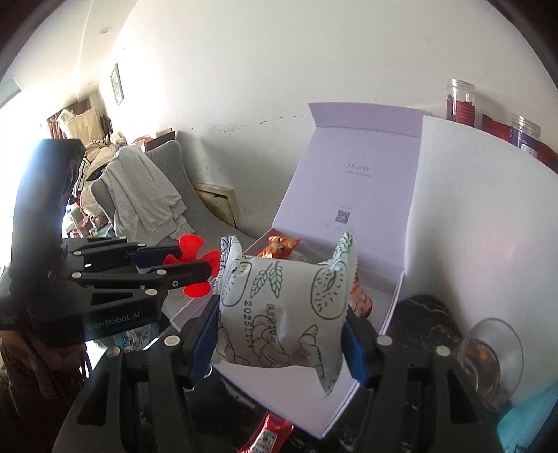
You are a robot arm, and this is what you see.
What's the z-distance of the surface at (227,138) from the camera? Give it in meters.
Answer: 0.722 m.
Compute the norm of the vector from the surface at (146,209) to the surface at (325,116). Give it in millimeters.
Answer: 728 mm.
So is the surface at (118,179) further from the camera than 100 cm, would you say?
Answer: No.
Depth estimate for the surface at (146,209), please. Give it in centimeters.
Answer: 73.2 cm.
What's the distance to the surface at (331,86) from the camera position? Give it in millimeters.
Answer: 394 mm.
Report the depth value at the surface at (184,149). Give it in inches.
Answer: 37.8 in.
